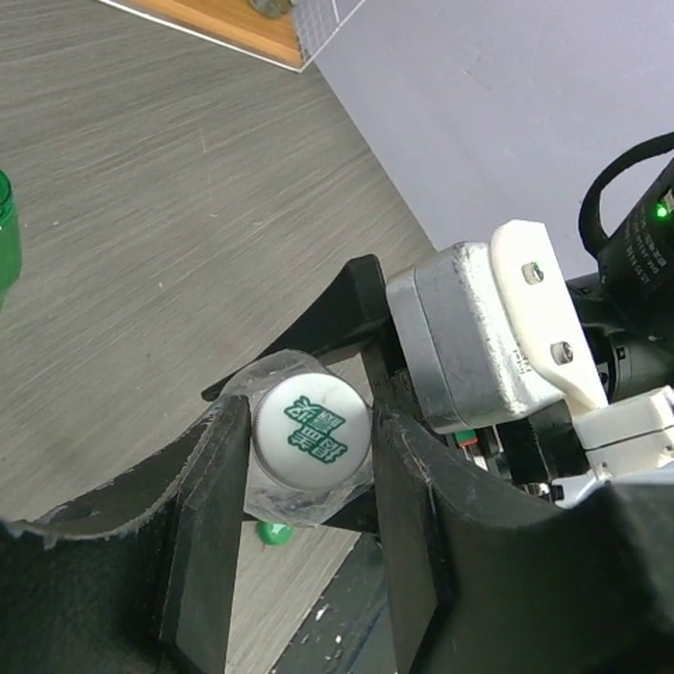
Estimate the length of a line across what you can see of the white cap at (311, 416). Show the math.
Real span ≈ 2.9 cm
Endpoints: (311, 374), (311, 490)
Span in the image = 490 - 374 = 116 px
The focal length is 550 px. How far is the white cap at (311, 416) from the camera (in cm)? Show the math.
Distance from the camera = focal length · real span / span in the image = 550 · 2.9 / 116 = 13.8 cm
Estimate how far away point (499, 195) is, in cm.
68.8
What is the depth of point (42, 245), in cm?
40.7
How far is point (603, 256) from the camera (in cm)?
19.3
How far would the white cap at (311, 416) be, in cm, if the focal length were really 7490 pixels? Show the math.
Distance from the camera = focal length · real span / span in the image = 7490 · 2.9 / 116 = 187.2 cm
